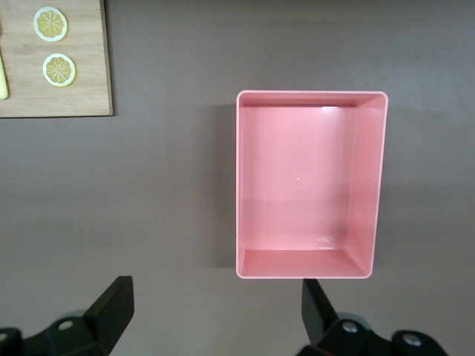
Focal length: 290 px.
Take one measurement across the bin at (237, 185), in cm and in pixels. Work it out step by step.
Physical span ≈ 26.3 cm
Edges: (236, 184), (380, 184)
Span in pixels = 380 - 236 = 144 px
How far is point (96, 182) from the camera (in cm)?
57.8
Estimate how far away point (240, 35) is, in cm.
53.0
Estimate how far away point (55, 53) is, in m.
0.522
